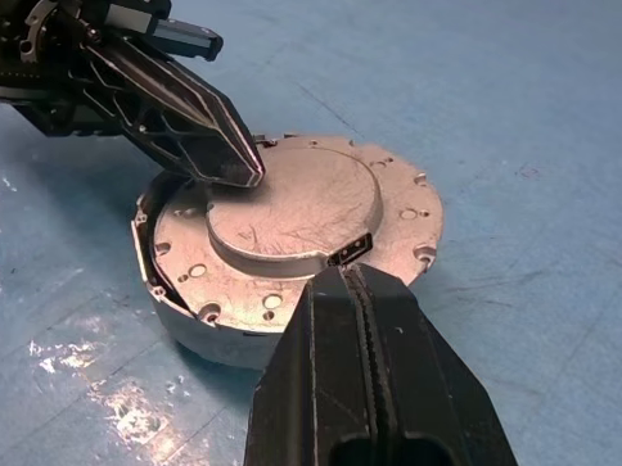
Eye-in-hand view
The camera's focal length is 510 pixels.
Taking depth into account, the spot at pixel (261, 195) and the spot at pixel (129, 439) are 8.9 centimetres apart.
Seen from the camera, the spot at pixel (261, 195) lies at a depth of 16.8 centimetres.
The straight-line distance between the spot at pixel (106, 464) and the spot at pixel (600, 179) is 23.9 centimetres.
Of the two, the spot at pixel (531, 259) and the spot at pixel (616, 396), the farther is the spot at pixel (531, 259).
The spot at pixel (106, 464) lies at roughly 15.5 centimetres from the camera.
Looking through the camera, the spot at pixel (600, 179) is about 24.3 centimetres away.
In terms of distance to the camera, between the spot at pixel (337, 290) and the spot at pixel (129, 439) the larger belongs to the spot at pixel (129, 439).
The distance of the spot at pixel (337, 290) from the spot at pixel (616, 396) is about 13.9 centimetres.
